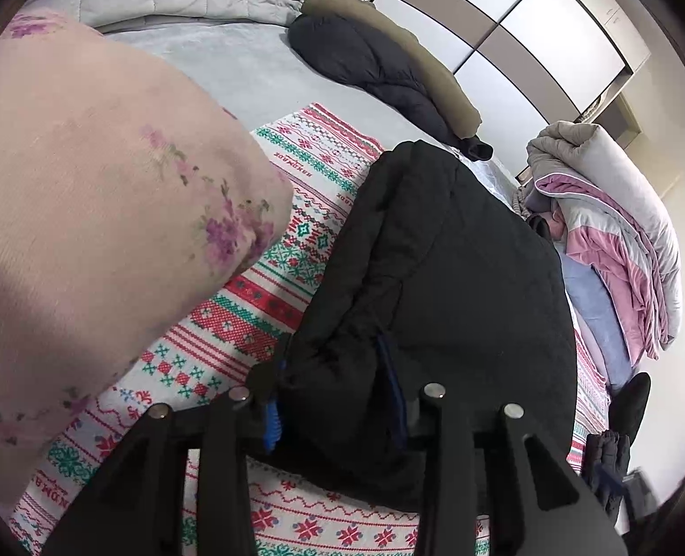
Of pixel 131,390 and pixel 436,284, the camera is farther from pixel 436,284.
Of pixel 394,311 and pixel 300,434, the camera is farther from pixel 394,311.
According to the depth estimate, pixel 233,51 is 33.1 centimeters from the camera.
